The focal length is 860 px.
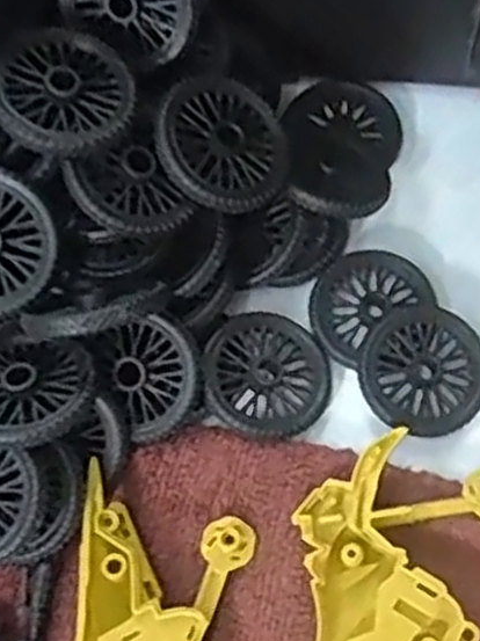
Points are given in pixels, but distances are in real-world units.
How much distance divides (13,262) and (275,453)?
0.086 meters

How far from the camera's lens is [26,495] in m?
0.222

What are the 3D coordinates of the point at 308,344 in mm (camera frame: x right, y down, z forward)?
(21, 8, 256)

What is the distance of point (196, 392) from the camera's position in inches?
9.58

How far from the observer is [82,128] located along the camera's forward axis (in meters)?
0.235

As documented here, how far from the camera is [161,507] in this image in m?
0.239

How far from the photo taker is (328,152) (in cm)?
27.2

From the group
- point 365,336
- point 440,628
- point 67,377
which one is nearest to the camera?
point 440,628

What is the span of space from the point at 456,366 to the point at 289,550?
0.074 meters

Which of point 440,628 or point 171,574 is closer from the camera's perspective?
point 440,628

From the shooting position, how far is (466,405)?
0.246 meters

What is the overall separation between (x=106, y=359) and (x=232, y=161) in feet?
0.215

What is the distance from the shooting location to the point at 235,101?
25.4 centimetres

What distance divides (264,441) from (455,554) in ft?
0.204

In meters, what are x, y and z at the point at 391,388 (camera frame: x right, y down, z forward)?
(0.044, 0.020, 0.248)

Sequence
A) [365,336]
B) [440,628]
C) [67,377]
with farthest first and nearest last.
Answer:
[365,336] → [67,377] → [440,628]

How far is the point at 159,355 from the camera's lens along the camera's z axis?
9.58 inches

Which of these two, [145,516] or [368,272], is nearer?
[145,516]

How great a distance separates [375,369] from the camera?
24.8 cm

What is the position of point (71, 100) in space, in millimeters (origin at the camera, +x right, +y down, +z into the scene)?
(-43, -56, 238)

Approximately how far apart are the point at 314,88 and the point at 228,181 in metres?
0.070

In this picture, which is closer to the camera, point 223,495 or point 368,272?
point 223,495
